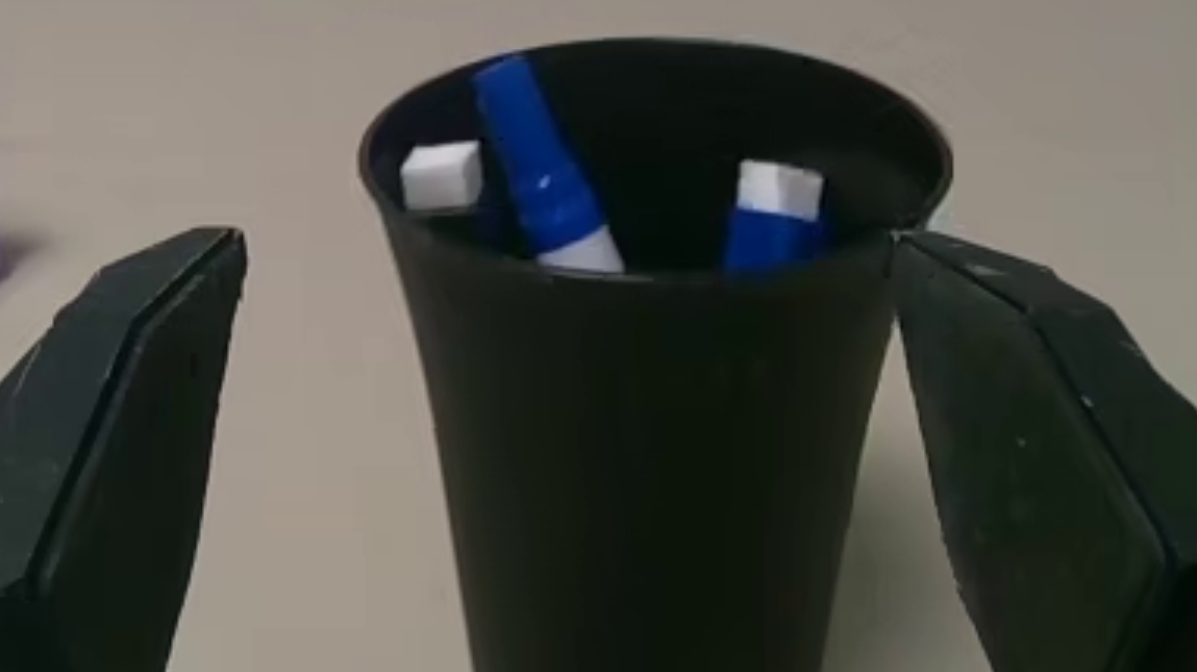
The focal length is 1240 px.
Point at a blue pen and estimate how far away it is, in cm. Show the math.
Pixel: (776, 223)
Endpoints: (732, 215), (820, 215)
Size in pixels = 820 - 732 = 88 px
Physical size ≈ 1.4 cm
Depth = focal length * physical size / size in pixels = 1240 * 1.4 / 88 = 19.7 cm
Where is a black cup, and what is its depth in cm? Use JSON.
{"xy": [651, 429], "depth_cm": 16.1}
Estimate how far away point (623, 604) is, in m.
0.18
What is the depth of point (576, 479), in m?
0.17
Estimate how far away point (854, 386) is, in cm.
17.3
